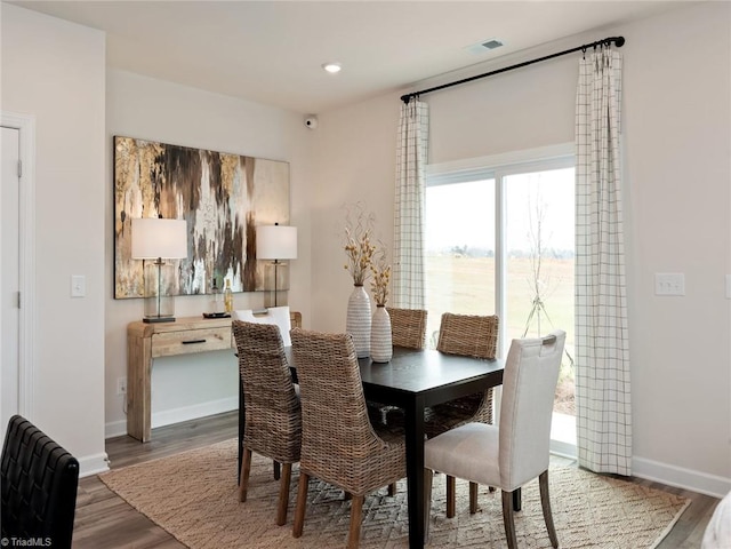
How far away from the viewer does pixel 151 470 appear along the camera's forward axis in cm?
344

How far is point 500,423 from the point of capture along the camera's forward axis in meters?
2.29

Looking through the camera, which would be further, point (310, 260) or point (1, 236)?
point (310, 260)

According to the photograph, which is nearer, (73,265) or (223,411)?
(73,265)

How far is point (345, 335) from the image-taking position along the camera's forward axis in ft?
7.49

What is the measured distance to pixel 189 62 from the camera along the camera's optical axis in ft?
13.3

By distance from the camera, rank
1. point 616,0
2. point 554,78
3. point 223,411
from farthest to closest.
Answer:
point 223,411 > point 554,78 > point 616,0

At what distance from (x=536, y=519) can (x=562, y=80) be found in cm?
279

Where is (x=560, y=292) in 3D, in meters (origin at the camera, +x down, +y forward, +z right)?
(0.13, 3.82, 1.38)

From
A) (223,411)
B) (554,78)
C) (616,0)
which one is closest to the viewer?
(616,0)

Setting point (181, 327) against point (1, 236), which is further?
point (181, 327)

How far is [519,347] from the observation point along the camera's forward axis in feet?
7.30

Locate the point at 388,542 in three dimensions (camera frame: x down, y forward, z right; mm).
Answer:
(1253, 2520, 110)

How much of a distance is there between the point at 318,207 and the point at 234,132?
1.12 m

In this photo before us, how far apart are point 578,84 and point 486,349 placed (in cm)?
187

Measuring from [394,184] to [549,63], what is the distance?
1.61m

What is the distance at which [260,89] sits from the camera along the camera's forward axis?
4.72 meters

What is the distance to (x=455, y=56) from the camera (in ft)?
13.0

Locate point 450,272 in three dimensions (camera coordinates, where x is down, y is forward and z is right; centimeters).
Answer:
(-1, 450, 71)

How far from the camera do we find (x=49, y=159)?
3.28 metres

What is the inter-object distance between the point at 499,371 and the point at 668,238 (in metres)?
1.43

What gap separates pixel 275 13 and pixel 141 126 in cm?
176

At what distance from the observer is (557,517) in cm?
280
